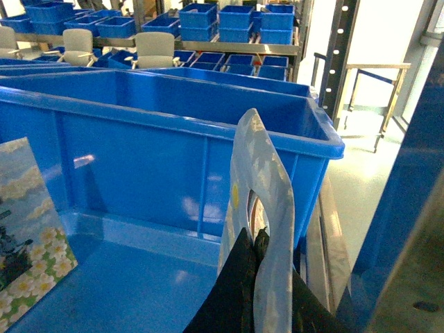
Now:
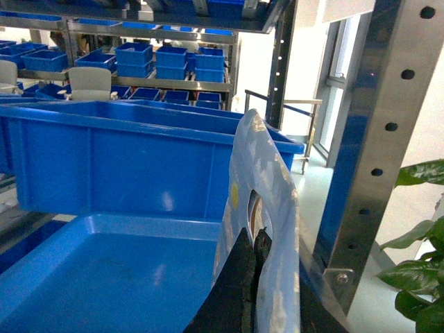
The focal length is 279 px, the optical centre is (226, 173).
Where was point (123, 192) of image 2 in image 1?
[98, 188]
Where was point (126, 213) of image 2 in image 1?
[104, 211]
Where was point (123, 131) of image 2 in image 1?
[88, 117]
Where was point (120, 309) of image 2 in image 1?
out of view
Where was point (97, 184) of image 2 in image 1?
[71, 176]
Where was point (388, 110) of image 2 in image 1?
out of view
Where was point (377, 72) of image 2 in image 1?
out of view
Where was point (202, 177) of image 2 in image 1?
[186, 179]
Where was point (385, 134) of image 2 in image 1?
out of view
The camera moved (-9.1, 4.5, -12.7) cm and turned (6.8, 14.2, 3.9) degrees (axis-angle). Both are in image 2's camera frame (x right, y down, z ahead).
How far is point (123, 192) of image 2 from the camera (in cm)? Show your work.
In image 1: (98, 188)
Lens distortion: small
Corrected for the turn = (98, 188) rotated by (-6.8, -14.2, -3.9) degrees = (1, 240)
Parallax in x = 1 - 123 = -122 px
Pixels from centre = 1 - 226 = -225 px
Depth = (focal length · move right - pixels from centre · move ahead) / parallax = (279 · (-9.1) - (-225) · (-12.7)) / (-122) = (-2538.9 - 2857.5) / (-122) = -5396.4 / (-122) = 44.2 cm
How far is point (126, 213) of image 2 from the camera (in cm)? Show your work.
In image 1: (104, 211)
Lens distortion: small
Corrected for the turn = (104, 211) rotated by (-6.8, -14.2, -3.9) degrees = (9, 267)
Parallax in x = 9 - 126 = -117 px
Pixels from centre = 9 - 226 = -217 px
Depth = (focal length · move right - pixels from centre · move ahead) / parallax = (279 · (-9.1) - (-217) · (-12.7)) / (-117) = (-2538.9 - 2755.9) / (-117) = -5294.8 / (-117) = 45.3 cm
